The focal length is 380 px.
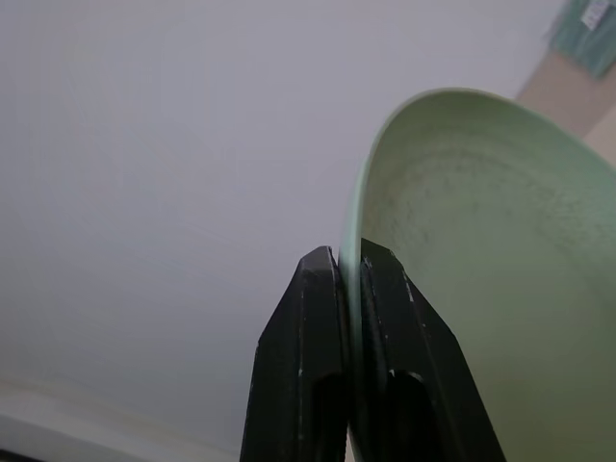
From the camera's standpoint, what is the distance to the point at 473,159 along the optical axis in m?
0.161

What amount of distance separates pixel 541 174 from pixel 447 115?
0.211 feet

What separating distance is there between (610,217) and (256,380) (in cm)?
19.4

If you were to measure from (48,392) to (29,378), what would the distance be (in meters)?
0.052

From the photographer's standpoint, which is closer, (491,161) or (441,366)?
(441,366)

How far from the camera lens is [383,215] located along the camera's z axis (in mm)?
122

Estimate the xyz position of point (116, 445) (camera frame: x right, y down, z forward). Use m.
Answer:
(-0.408, 0.471, 0.823)

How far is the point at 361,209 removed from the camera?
0.085 meters

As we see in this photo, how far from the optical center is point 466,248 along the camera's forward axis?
0.149 m

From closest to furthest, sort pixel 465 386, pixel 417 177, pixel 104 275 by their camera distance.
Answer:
pixel 465 386, pixel 417 177, pixel 104 275

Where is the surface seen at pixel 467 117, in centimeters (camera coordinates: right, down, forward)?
(6.8, -4.6, 15.6)

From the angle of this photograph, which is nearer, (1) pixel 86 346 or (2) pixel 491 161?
(2) pixel 491 161

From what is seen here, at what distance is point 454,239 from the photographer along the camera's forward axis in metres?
0.147

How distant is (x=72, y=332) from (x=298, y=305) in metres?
0.956

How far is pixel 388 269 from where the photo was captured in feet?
0.248

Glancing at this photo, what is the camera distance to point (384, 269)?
2.97 inches

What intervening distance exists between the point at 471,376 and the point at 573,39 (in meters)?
0.548

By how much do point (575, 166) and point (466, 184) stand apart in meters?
0.063

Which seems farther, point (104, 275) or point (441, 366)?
point (104, 275)

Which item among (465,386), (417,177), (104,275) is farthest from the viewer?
(104,275)

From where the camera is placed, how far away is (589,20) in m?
0.417

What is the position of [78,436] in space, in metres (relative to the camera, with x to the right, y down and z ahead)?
(-0.488, 0.448, 0.816)

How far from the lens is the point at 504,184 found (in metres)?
0.171
